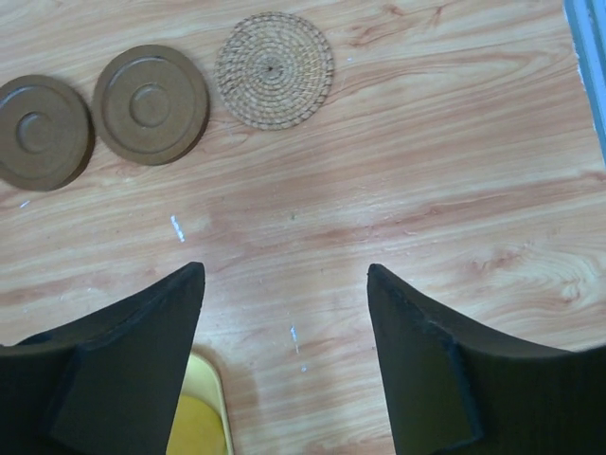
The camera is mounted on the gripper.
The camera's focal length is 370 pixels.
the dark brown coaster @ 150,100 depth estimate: 0.334 meters
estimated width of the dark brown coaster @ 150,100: 0.110 meters
